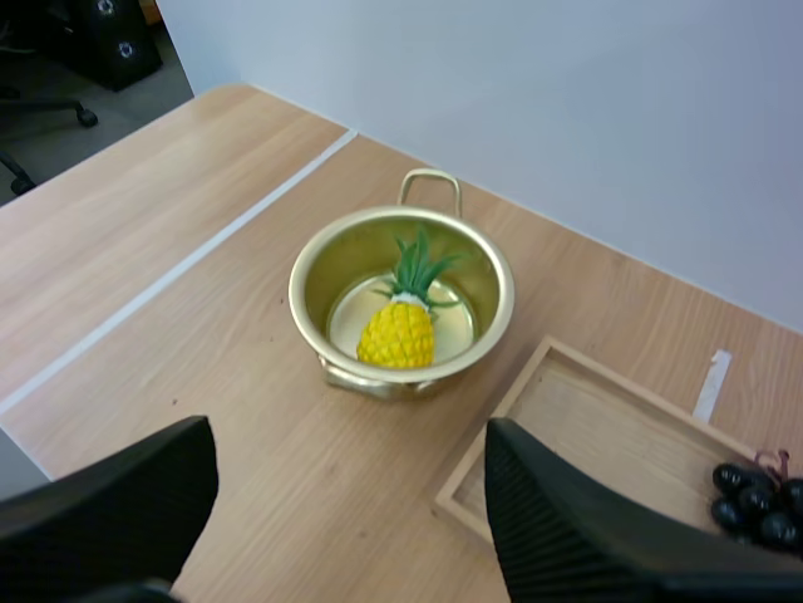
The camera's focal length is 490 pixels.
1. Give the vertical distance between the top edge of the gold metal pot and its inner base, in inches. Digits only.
2.7
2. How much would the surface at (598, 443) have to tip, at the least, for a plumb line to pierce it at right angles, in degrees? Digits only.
0
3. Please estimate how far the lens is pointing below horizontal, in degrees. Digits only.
53
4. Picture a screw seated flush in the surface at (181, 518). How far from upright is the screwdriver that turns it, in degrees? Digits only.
87
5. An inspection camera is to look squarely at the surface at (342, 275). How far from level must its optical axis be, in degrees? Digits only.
15
